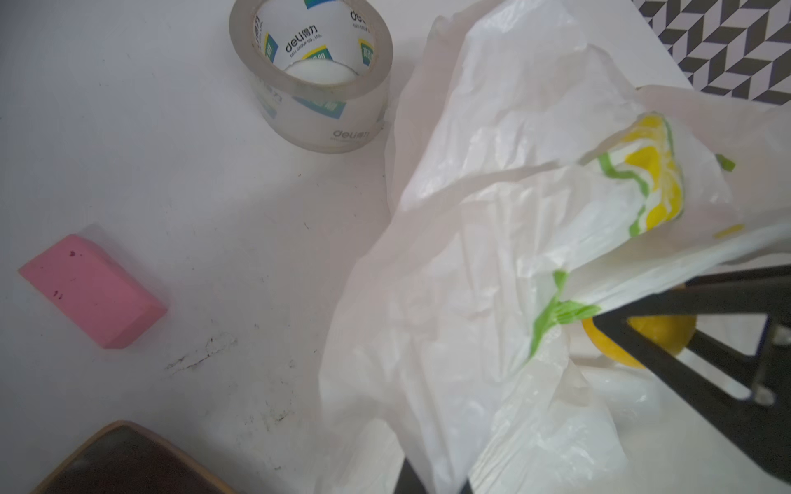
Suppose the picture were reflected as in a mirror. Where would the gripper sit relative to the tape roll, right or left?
left
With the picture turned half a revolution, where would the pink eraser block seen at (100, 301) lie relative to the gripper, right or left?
right
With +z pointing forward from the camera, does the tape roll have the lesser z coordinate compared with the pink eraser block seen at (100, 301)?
no
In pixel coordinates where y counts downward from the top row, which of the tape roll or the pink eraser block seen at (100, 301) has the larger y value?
the pink eraser block
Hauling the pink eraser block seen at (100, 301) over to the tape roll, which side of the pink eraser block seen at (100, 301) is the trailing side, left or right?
left
